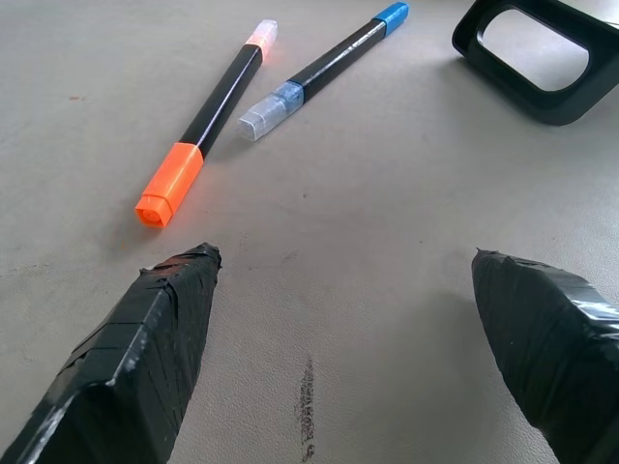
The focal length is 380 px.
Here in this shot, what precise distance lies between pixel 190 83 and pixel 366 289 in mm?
129

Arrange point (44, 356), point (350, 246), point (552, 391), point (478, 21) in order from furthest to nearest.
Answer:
point (478, 21) → point (350, 246) → point (44, 356) → point (552, 391)

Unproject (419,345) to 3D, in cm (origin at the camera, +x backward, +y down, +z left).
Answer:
(-9.6, 2.9, -2.9)

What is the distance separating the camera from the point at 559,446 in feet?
0.21

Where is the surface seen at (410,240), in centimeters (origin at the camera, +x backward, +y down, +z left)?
(-11.6, 0.3, -3.2)

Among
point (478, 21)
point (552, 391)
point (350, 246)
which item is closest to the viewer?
point (552, 391)

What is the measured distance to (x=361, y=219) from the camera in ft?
0.41

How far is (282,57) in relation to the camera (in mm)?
191

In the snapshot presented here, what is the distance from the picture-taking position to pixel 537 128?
0.502ft

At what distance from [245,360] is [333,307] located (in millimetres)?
27

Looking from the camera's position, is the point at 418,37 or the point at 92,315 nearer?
the point at 92,315

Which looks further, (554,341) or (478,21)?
(478,21)

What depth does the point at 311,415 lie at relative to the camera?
3.39 inches

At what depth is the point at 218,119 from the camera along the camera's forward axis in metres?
0.15

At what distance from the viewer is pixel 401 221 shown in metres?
0.12

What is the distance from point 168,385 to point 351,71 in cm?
16.2

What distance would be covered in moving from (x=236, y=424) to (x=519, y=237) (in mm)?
97

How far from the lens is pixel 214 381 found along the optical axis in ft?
0.30

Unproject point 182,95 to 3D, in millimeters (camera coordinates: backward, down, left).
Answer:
(-168, -60, 54)

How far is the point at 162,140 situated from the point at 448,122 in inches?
4.48

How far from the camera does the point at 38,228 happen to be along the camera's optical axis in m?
0.12

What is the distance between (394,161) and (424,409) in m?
0.09

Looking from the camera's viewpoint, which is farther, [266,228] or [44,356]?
[266,228]
